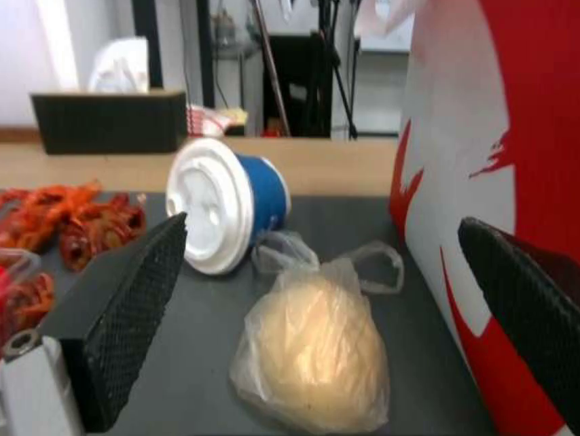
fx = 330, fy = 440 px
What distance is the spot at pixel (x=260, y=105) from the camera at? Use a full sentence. The distance from the camera to the spot at pixel (x=260, y=105) is 246.0cm.
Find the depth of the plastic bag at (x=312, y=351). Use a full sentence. Judging by eye, the plastic bag at (x=312, y=351) is 17.5cm from the camera.
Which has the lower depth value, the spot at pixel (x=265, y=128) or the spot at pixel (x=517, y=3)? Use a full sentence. Measured from the camera, the closer of the spot at pixel (x=265, y=128) and the spot at pixel (x=517, y=3) is the spot at pixel (x=517, y=3).
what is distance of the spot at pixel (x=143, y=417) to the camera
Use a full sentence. Relative to the camera, the spot at pixel (x=143, y=417) sits at a depth of 19.2cm.
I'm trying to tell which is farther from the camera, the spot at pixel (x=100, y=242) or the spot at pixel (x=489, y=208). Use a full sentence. Between the spot at pixel (x=100, y=242) and the spot at pixel (x=489, y=208), the object deeper in the scene is the spot at pixel (x=100, y=242).
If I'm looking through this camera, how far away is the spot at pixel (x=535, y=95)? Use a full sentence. The camera is separated from the spot at pixel (x=535, y=95) by 13.4cm.
